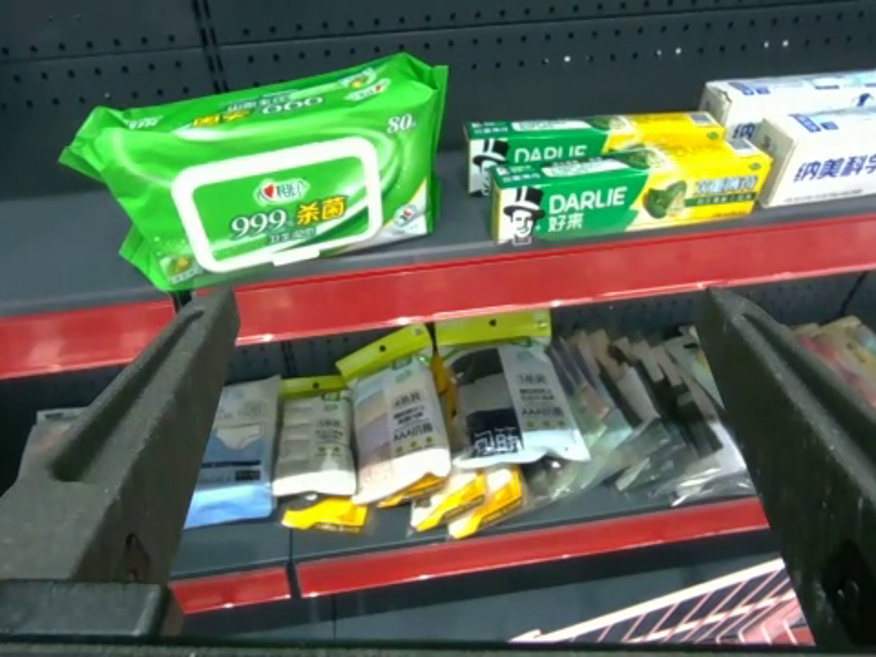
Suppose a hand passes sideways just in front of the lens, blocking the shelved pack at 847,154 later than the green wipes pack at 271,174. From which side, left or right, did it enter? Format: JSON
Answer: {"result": "left"}
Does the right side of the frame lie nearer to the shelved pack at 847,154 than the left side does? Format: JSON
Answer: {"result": "yes"}
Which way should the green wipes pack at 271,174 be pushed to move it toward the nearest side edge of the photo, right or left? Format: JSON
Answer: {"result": "left"}
